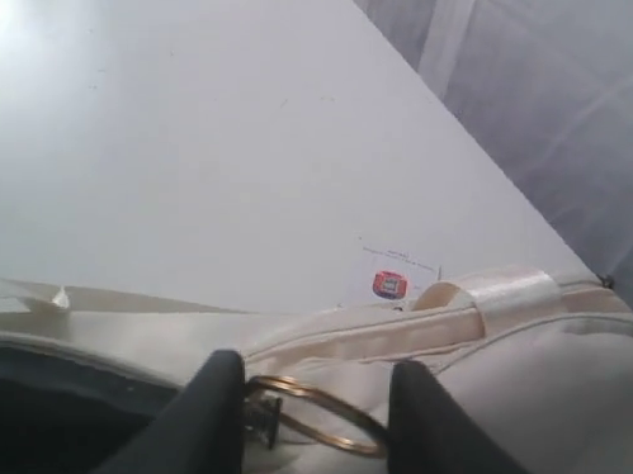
What's the camera's distance to point (206,165)? Reply in plain English. The camera's distance to point (206,165) comes out to 537 mm.
Work out how far point (371,123) is from point (110,94). Reply in plain English. A string stretched from point (371,123) to point (110,94) would measure 243 mm.
is point (428,155) nearer to camera compared to point (194,214)
Answer yes or no. no
Would you say point (371,123) is behind point (150,184), depth-wise, from the camera's view? Answer yes or no. yes
How much is the distance from point (55,4) to point (194,214)? Reply in plain English. Taking depth into account, point (55,4) and point (194,214) are 314 mm apart.
I need to know if point (55,4) is closer than 1000 mm to the camera. Answer yes or no. yes
Say the depth of point (110,94). Reply in plain English. Point (110,94) lies at roughly 577 mm from the camera.
